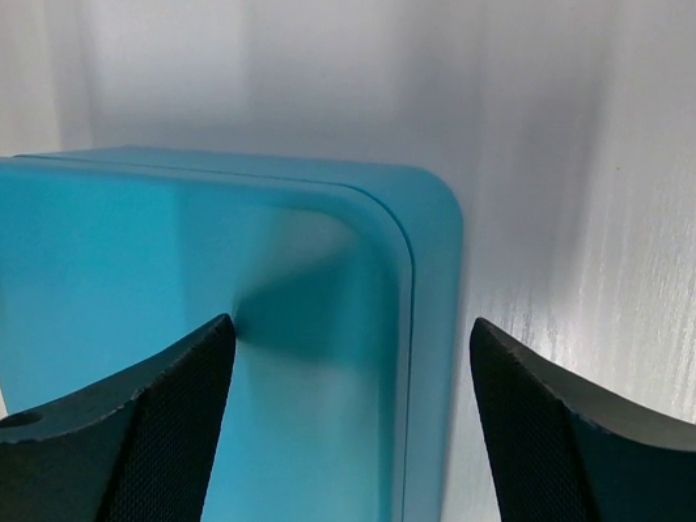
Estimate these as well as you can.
Prompt: What's the 3D distance the surface at (417, 465) to the surface at (250, 254)? [cm]
Response: roughly 9.1 centimetres

Prompt: Please report the distance between the lens and the surface at (417, 465). [cm]
Response: It's roughly 17.1 centimetres from the lens.

Prompt: Where along the depth axis is the surface at (516, 59), counting from the camera? [cm]
Response: 16.1 centimetres or so.

Prompt: how much deeper in the frame is the surface at (106, 274) than the surface at (660, 514)
[cm]
Response: 11.6 centimetres behind.

